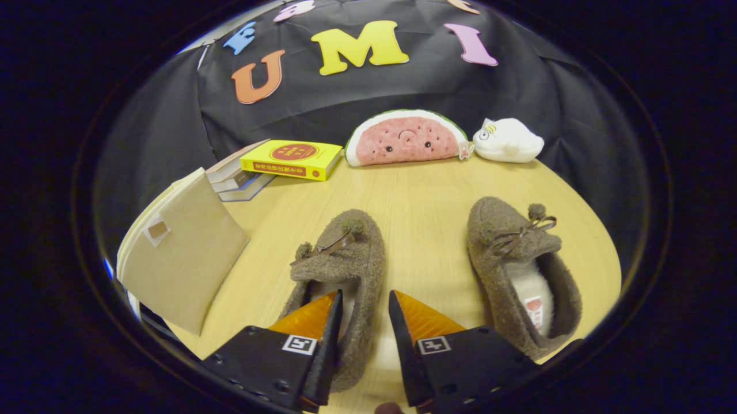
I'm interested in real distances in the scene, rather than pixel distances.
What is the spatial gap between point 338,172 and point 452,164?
0.299 metres

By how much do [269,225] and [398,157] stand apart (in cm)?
33.8

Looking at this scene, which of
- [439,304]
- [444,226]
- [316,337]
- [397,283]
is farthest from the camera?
[444,226]

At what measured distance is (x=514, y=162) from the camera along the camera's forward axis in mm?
383

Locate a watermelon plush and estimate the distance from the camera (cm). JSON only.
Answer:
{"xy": [406, 138], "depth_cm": 39.8}

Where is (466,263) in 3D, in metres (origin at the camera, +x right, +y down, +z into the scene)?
(0.108, 0.072, 0.189)

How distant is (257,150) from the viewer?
0.448 meters

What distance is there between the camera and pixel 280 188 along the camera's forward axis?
44.1cm

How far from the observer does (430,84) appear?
521 mm

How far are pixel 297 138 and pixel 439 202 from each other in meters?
0.713

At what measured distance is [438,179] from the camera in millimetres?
374

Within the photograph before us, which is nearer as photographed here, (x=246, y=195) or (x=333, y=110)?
(x=246, y=195)

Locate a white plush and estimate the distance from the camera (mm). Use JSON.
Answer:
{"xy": [508, 141], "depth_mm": 334}

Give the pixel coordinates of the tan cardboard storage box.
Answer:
(184, 253)

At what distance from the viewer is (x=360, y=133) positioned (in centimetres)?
42.2

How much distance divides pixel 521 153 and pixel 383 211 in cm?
39.6

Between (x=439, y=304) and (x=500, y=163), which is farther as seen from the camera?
(x=500, y=163)

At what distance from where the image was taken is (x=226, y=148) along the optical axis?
2.519 ft

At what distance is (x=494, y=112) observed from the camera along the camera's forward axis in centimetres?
54.5

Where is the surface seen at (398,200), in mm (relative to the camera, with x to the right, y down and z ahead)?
(42, -19, 323)

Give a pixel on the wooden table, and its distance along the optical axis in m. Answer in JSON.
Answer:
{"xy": [426, 190], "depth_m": 0.340}
